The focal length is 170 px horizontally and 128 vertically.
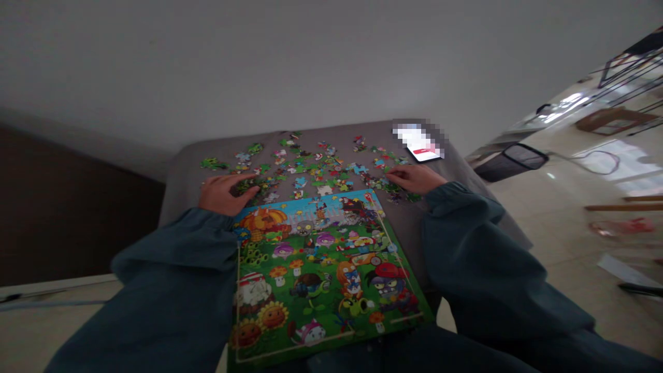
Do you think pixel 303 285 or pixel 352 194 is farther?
pixel 352 194

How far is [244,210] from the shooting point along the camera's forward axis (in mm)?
335

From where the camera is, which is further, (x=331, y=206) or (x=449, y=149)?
(x=449, y=149)

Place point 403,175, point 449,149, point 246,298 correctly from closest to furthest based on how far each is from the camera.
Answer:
point 246,298, point 403,175, point 449,149

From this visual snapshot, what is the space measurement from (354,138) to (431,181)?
0.25m

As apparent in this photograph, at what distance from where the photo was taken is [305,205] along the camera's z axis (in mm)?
349

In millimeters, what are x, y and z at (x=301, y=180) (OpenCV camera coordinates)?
(-80, -20, 380)

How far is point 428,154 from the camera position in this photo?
1.349 ft

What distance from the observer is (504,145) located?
1.11 meters

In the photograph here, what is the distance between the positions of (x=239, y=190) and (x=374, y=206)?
292 mm

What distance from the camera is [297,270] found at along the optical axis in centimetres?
28.1

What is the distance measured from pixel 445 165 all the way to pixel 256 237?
47.3 centimetres

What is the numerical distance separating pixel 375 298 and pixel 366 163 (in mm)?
346

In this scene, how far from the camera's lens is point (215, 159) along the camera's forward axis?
1.273 feet

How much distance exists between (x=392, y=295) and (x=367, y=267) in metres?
0.06

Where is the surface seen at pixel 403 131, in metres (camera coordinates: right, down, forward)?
(0.184, -0.204, 0.456)

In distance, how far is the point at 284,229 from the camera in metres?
0.32

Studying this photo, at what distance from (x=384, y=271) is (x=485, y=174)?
1.40 metres

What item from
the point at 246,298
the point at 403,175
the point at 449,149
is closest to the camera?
the point at 246,298

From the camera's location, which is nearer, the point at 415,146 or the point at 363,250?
the point at 363,250

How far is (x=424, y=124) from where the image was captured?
0.53 metres

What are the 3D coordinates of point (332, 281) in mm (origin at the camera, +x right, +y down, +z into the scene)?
(-7, 208, 276)

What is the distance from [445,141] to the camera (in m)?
0.42
